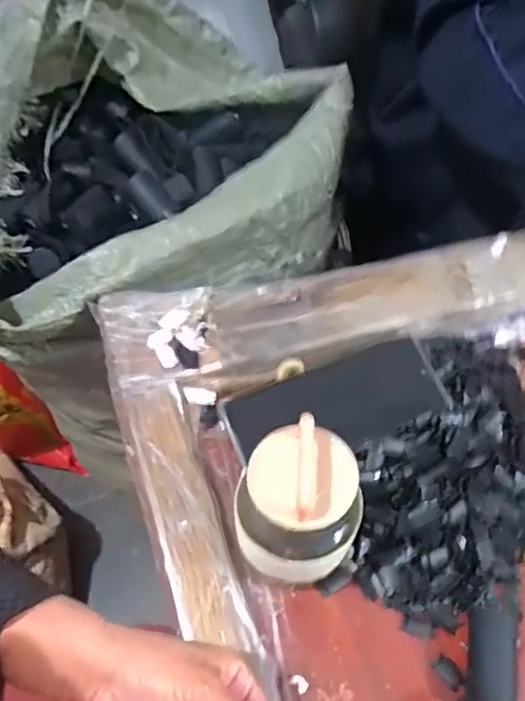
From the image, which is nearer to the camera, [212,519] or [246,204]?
[212,519]

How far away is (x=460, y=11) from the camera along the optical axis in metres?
0.488

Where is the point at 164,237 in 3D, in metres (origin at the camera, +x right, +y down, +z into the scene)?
(-0.079, -0.083, 0.520)

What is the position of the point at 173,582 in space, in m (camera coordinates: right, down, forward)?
(-0.059, 0.155, 0.351)

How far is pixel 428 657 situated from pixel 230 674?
0.466 ft

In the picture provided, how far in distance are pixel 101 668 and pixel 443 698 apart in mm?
216

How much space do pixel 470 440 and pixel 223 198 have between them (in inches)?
12.13

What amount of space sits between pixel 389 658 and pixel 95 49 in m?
0.679

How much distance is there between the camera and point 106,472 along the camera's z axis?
2.664ft

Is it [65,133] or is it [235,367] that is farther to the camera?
[65,133]

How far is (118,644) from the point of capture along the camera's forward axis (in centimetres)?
26.4

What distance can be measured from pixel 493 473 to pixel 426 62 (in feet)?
1.170

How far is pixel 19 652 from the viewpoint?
269 millimetres

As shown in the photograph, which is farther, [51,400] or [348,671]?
[51,400]

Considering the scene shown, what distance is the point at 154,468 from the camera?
1.306ft

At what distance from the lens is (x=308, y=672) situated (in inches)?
12.71

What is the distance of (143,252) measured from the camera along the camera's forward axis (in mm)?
508

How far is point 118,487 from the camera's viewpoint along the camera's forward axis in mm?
836

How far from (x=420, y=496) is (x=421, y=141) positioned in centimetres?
48.3

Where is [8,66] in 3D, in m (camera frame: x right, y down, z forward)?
(-0.241, -0.253, 0.655)

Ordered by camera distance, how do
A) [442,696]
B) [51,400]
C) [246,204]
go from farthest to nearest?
[51,400] → [246,204] → [442,696]

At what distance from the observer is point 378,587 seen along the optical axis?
357 millimetres

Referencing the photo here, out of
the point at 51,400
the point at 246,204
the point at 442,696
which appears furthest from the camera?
the point at 51,400
